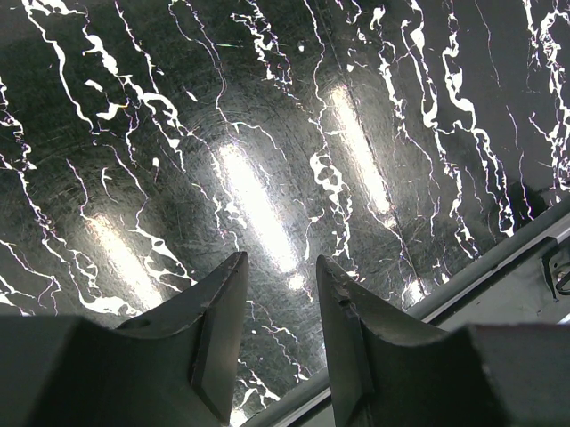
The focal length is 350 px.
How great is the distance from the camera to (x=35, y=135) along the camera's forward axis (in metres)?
0.243

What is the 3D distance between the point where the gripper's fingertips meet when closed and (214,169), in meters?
0.162

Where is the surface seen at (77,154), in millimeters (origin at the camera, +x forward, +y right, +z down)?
(254, -154, -46)

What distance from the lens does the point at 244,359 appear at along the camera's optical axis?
1.074 feet

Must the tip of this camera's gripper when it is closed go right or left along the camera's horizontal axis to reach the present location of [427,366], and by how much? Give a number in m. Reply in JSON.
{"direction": "right", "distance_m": 0.020}

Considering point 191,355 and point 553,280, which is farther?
point 553,280

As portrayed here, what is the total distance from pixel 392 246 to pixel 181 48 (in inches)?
10.53

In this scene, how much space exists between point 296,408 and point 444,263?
22.6 cm

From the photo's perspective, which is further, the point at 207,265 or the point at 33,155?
the point at 207,265

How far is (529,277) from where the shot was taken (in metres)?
0.436

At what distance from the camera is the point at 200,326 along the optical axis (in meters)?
0.074

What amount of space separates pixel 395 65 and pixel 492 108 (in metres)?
0.133

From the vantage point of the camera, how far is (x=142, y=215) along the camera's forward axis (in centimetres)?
27.6

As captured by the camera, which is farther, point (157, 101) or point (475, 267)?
point (475, 267)

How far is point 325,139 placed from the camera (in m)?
0.316

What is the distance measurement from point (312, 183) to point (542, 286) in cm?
35.7

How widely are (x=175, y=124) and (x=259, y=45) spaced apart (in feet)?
0.309

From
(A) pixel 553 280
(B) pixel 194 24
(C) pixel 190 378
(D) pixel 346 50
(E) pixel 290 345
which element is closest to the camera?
(C) pixel 190 378

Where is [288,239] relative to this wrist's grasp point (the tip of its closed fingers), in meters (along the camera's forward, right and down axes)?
(0.172, 0.004, 0.002)

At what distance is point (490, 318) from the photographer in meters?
0.425

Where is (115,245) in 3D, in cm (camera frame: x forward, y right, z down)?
(27.3, -13.5, 2.3)

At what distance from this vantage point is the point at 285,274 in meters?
0.326

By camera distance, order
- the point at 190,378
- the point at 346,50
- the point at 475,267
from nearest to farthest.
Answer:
the point at 190,378 → the point at 346,50 → the point at 475,267

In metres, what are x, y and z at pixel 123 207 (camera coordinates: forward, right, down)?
(0.270, -0.127, -0.007)

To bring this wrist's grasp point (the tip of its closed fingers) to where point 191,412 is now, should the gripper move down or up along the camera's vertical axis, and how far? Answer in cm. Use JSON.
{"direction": "down", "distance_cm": 2.2}

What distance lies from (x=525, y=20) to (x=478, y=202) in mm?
200

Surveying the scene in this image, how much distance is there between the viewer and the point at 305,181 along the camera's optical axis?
12.47 inches
